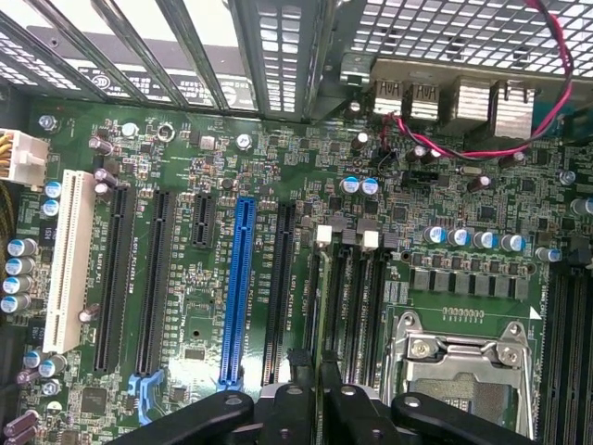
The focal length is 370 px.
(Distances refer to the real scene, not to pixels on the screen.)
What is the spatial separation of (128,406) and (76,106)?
15.5 centimetres

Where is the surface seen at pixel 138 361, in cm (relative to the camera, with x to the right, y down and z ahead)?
(-7.7, 6.6, 17.8)

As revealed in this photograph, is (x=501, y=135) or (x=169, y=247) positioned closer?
(x=501, y=135)

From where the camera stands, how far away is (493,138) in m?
0.17

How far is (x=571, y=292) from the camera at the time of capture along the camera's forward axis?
18.7 centimetres

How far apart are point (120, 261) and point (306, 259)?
0.305 ft

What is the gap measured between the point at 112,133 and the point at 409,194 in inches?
6.12

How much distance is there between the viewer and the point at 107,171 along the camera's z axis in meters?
0.18

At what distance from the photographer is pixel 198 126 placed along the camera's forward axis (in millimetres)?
187

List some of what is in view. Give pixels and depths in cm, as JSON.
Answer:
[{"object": "mobo", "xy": [186, 343], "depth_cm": 18.3}]

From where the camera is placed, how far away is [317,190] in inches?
7.38

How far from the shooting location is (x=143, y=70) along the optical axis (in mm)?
147

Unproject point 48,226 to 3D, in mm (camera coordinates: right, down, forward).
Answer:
(-122, 0, 179)

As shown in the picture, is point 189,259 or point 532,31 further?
point 189,259

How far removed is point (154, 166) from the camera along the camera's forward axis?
185 millimetres

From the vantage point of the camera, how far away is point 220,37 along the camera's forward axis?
11.5 centimetres

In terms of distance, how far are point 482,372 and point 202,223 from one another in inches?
6.17

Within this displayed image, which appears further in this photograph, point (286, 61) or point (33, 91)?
point (33, 91)
